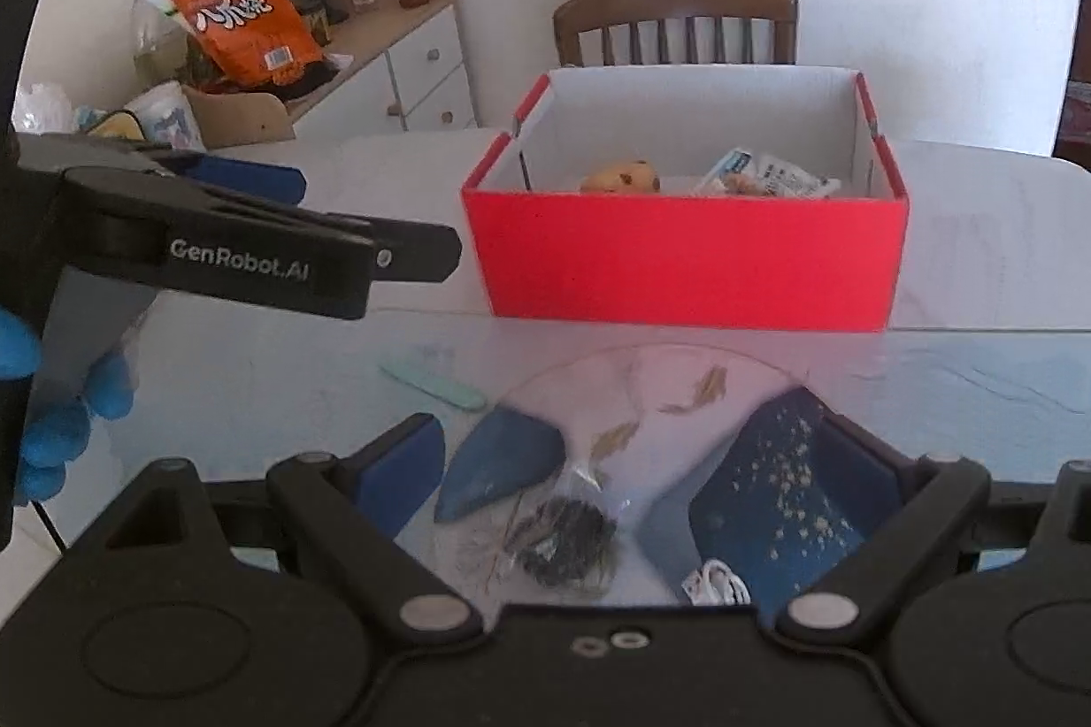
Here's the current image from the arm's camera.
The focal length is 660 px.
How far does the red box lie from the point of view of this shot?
Close to 42.2 centimeters.
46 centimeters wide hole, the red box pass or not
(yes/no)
Yes.
